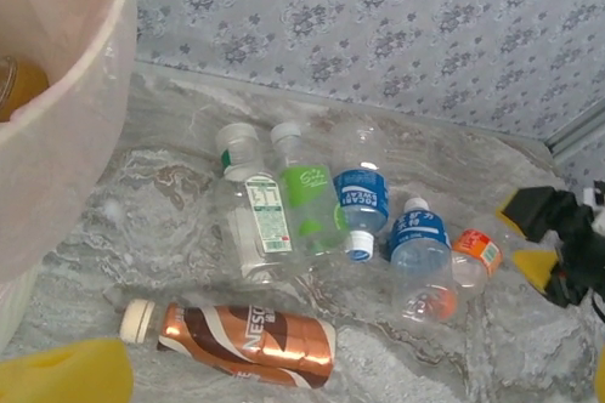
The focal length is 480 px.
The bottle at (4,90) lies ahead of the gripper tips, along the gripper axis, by 17.4 centimetres.
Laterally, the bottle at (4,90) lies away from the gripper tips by 18.8 centimetres left.
